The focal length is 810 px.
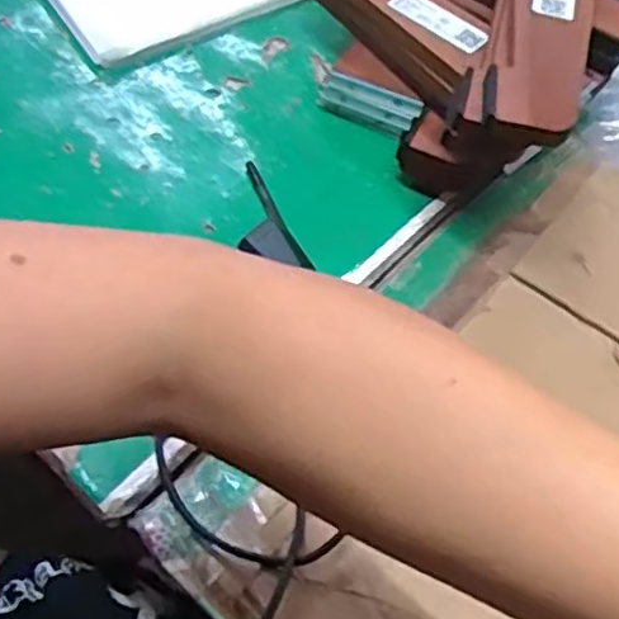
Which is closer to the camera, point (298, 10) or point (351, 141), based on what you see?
point (351, 141)

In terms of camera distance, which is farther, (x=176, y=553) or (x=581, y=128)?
(x=581, y=128)

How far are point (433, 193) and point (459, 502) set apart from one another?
0.43 meters

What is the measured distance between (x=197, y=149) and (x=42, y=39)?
0.18 meters

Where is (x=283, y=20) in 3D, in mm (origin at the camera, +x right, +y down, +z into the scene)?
(-24, -266, 731)

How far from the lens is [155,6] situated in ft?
2.78

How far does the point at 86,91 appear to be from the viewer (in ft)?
2.06

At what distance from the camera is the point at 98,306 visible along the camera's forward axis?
248mm

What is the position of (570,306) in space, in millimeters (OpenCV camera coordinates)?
(180, -3, 575)

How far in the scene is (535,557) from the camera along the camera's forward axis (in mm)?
236

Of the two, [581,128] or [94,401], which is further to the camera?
[581,128]

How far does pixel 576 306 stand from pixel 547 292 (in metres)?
0.02

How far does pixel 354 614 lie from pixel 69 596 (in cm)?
21.4

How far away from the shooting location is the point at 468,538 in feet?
0.80

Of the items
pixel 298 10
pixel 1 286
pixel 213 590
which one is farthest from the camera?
pixel 298 10

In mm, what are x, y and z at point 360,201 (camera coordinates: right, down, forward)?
(40, -85, 633)

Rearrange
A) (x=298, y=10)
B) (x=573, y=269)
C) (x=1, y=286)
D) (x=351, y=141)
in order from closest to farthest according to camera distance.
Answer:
(x=1, y=286) → (x=573, y=269) → (x=351, y=141) → (x=298, y=10)

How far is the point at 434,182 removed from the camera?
643 mm

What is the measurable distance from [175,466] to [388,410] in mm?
284

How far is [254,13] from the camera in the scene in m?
0.73

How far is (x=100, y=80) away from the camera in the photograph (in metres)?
0.66

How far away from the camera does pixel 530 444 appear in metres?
0.24

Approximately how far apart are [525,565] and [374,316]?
0.08 metres
